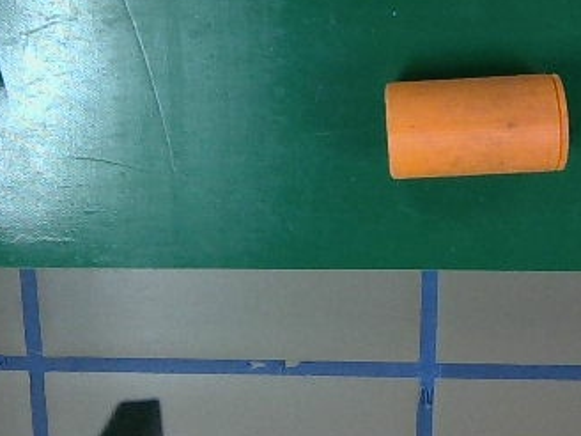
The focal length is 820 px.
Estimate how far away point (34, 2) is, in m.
0.406
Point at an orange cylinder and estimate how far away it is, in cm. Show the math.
Pixel: (503, 124)
Edges: (386, 131), (567, 121)
Apparent size = √((567 − 386)² + (131 − 121)²) = 181 px
Physical size ≈ 8.2 cm
Depth = focal length × physical size ÷ apparent size = 820 × 8.2 ÷ 181 = 37.1 cm
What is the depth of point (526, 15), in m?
0.398
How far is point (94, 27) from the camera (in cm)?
40.7
